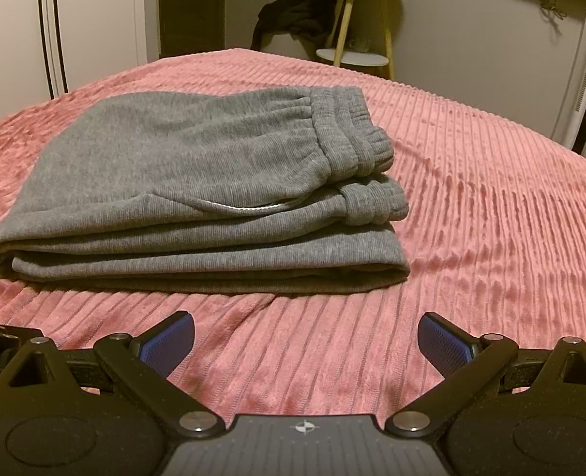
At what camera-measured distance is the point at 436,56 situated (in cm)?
162.5

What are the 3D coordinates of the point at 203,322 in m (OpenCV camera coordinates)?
(-0.055, 0.052, 0.209)

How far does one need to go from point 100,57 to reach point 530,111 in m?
2.028

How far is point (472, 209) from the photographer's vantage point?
30.1cm

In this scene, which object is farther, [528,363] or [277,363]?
[277,363]

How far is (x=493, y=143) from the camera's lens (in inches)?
16.25

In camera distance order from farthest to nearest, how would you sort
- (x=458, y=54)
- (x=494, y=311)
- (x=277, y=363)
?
(x=458, y=54) → (x=494, y=311) → (x=277, y=363)

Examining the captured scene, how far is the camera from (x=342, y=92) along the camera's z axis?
296 mm

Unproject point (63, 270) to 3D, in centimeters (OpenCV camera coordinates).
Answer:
(-16.2, 2.3, 21.2)

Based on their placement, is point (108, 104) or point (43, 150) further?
point (108, 104)

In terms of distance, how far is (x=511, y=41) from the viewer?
132.6 centimetres

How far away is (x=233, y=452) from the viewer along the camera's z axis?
0.049 meters

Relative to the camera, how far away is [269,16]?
1.805 m

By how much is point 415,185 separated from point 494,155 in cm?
16.4

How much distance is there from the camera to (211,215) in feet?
0.702

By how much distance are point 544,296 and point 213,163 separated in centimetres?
28.0

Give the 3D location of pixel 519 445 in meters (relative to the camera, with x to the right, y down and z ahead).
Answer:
(0.037, 0.035, 0.043)

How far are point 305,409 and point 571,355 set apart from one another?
0.132 meters

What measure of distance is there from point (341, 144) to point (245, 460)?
0.215m

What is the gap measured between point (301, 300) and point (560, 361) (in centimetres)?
17.3

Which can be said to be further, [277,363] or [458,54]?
[458,54]

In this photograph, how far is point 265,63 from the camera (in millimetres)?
662

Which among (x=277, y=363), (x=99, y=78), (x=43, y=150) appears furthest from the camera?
(x=99, y=78)
